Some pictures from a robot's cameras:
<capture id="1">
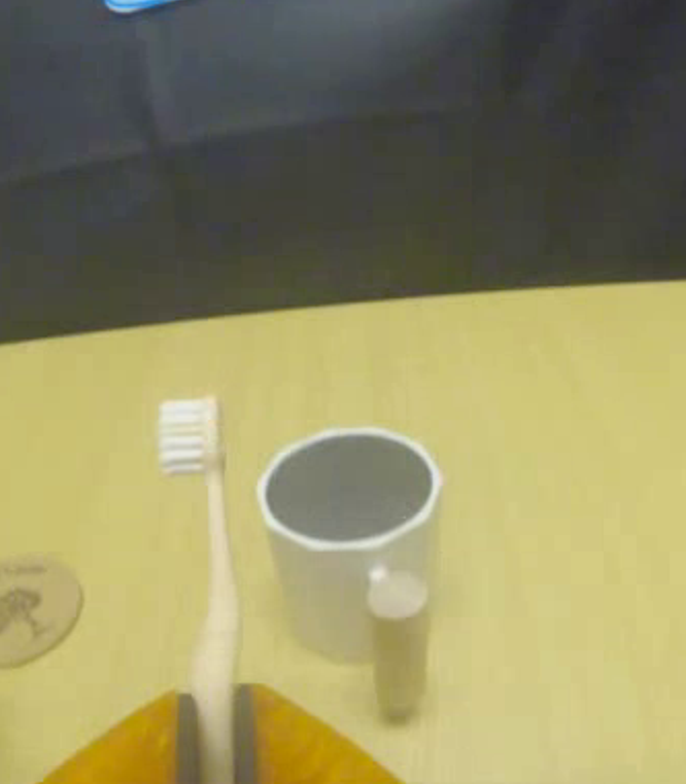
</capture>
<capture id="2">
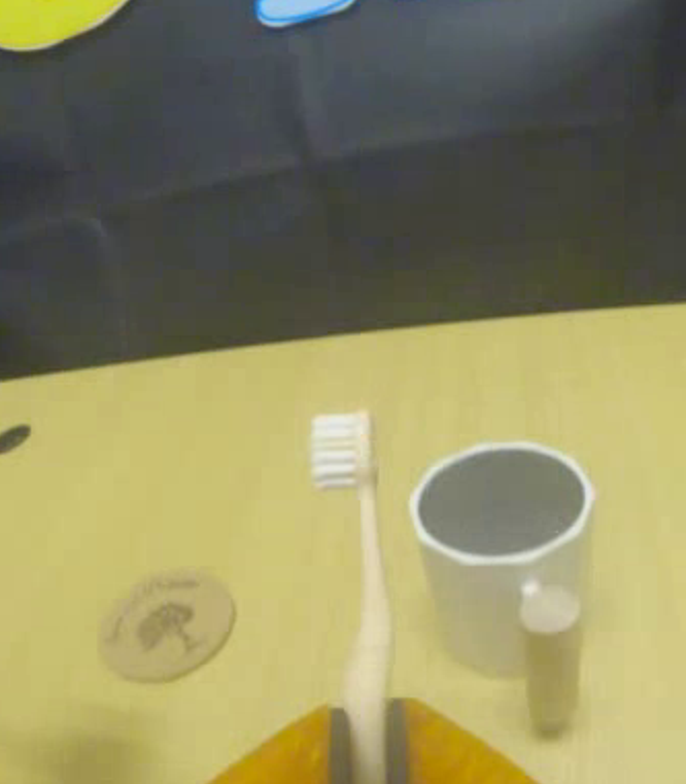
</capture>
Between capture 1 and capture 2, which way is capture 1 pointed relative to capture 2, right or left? Right.
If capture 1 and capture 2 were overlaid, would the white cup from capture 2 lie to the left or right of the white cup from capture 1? Right.
